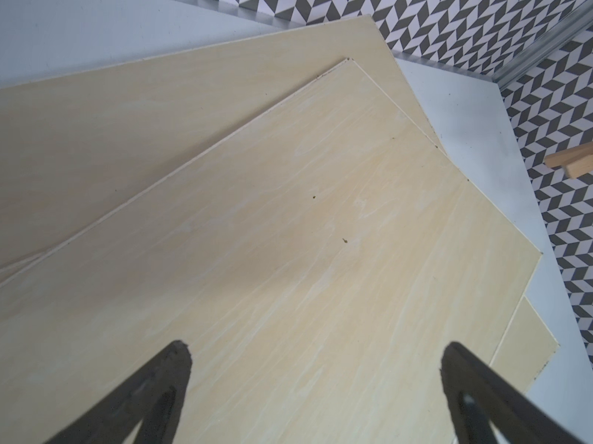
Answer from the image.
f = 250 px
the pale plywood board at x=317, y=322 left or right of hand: right
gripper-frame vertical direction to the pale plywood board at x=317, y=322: down
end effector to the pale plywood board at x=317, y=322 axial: 10.3 centimetres
